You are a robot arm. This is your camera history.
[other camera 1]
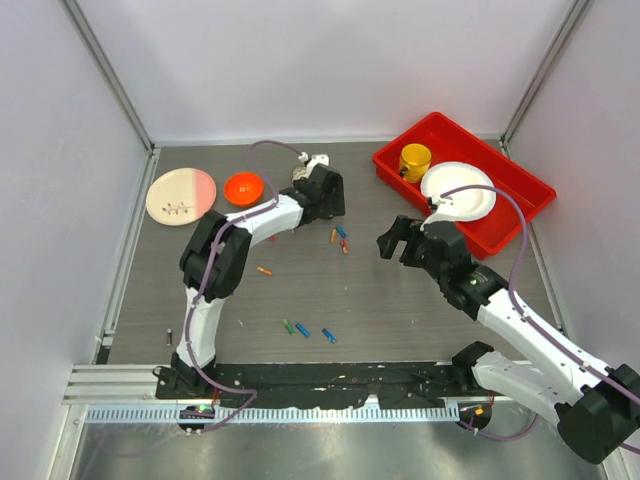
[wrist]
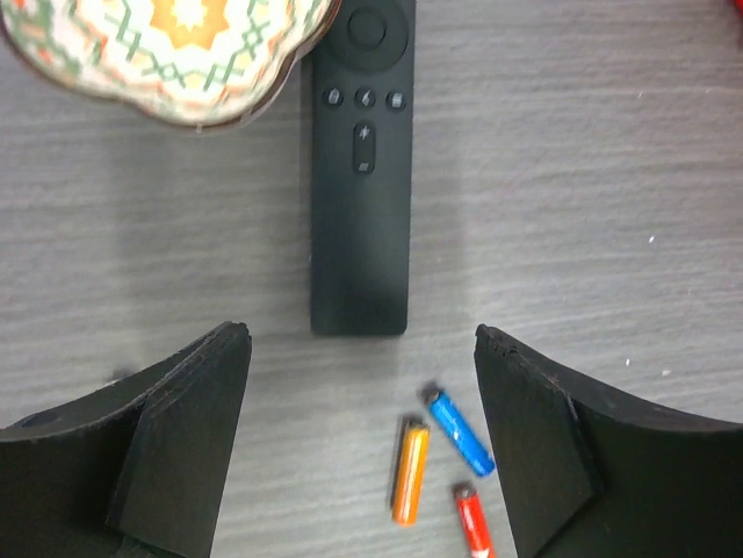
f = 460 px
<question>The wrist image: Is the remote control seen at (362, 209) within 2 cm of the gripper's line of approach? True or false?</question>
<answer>True</answer>
